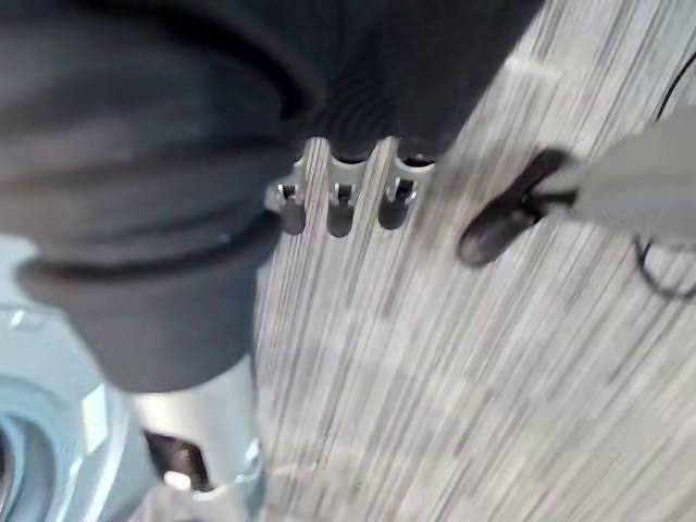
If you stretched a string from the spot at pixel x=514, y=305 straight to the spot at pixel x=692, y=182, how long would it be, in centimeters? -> 37.4 centimeters
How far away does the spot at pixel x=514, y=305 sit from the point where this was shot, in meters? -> 0.545 meters
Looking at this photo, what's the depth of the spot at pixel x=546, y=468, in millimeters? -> 658 millimeters
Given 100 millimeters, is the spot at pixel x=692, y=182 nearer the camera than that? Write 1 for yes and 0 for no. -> 0
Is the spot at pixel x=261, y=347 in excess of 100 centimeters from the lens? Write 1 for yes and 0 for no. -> 0
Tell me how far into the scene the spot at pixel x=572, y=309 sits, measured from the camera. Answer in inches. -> 21.2 inches
